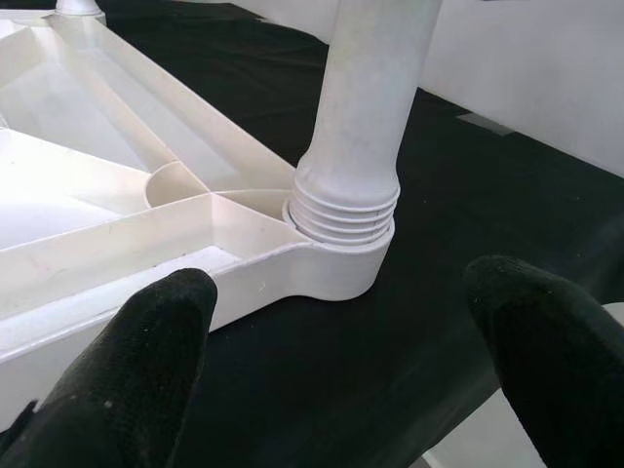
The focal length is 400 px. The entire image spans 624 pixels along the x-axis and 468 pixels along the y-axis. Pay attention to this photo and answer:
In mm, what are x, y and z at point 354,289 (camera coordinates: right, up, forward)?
(20, -28, 201)

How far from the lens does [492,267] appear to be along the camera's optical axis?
93 millimetres

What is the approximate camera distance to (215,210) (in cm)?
19.7

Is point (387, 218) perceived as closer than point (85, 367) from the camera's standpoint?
No

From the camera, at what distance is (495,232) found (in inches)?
11.50

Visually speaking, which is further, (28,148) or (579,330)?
(28,148)

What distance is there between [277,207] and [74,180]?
0.111 m

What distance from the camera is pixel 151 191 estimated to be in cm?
21.1

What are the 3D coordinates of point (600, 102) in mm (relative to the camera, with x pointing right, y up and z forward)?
(298, 136, 415)

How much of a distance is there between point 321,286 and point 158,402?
5.19 inches

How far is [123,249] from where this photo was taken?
0.579ft

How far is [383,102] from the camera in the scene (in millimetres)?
164

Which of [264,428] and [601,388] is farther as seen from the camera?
[264,428]

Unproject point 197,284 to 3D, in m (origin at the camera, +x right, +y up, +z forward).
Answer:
(-0.026, -0.011, 0.089)

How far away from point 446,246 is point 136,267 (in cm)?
18.6

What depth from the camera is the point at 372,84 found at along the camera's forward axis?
0.159 meters

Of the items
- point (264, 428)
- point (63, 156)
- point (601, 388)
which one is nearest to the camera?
point (601, 388)

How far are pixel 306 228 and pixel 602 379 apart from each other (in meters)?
0.141

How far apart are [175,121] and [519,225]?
279 millimetres

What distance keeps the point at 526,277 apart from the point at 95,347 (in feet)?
0.273

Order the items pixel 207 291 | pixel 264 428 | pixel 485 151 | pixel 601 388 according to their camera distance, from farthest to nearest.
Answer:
pixel 485 151 → pixel 264 428 → pixel 207 291 → pixel 601 388

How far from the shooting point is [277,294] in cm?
19.1

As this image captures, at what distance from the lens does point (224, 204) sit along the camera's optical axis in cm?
19.5
